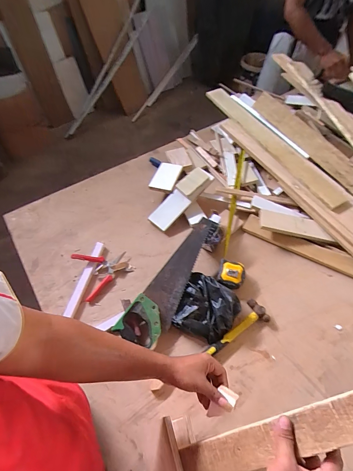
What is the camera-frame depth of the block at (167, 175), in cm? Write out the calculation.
Edges: (173, 163), (159, 190)
True size parallel to the image plane ~ 11.4 cm
Apparent size = sqrt((173 - 159)**2 + (190 - 163)**2) = 30 px
Focal length ~ 260 px
Distance from the camera = focal length * true size / apparent size = 260 * 11.4 / 30 = 98.8 cm
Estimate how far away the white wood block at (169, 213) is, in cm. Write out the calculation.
Edges: (184, 195), (155, 226)
True size parallel to the image plane ~ 14.9 cm
Apparent size = sqrt((184 - 155)**2 + (226 - 195)**2) = 42 px
Distance from the camera = focal length * true size / apparent size = 260 * 14.9 / 42 = 92.2 cm
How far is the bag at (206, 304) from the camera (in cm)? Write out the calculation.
Edges: (213, 277), (185, 333)
True size parallel to the image plane ~ 17.3 cm
Apparent size = sqrt((213 - 185)**2 + (333 - 277)**2) = 63 px
Distance from the camera = focal length * true size / apparent size = 260 * 17.3 / 63 = 71.4 cm
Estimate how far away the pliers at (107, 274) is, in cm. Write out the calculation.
Edges: (71, 255), (133, 269)
True size parallel to the image plane ~ 19.8 cm
Apparent size = sqrt((133 - 71)**2 + (269 - 255)**2) = 64 px
Distance from the camera = focal length * true size / apparent size = 260 * 19.8 / 64 = 80.4 cm
